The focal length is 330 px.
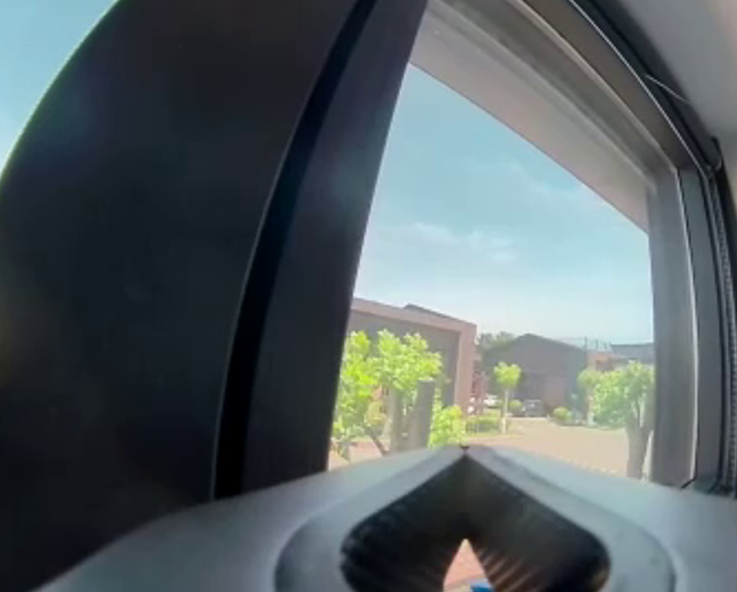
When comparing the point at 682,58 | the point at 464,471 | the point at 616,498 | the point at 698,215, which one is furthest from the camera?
the point at 698,215

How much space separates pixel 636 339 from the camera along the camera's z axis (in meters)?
0.533

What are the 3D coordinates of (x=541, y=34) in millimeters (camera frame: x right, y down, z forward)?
(257, -435, 401)

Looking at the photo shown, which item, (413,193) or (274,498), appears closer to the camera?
(274,498)

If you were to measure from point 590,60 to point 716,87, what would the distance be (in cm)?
32.1

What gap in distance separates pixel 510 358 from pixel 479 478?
0.387 m

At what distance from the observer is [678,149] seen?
0.479 m

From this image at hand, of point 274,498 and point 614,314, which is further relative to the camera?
point 614,314

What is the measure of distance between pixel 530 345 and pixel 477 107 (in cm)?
37.2

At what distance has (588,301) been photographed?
0.492 metres

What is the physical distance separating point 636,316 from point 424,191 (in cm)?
52.9

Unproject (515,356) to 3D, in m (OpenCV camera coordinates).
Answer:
(0.205, 0.090, 0.437)

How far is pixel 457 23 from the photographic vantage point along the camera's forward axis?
0.406 metres

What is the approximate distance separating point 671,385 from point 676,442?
13.1 centimetres

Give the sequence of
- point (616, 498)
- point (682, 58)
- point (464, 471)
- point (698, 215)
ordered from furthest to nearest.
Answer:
point (698, 215) → point (682, 58) → point (464, 471) → point (616, 498)

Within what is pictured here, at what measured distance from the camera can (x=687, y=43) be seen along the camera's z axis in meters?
0.319

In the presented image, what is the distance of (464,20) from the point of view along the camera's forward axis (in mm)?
407

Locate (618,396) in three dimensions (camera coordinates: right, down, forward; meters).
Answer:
(0.471, 0.207, 0.509)

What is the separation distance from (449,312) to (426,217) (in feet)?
0.406

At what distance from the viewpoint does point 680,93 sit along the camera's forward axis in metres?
0.407

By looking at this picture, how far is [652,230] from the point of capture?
0.570 meters

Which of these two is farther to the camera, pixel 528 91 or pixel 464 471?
pixel 528 91

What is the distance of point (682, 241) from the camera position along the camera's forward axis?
21.45 inches
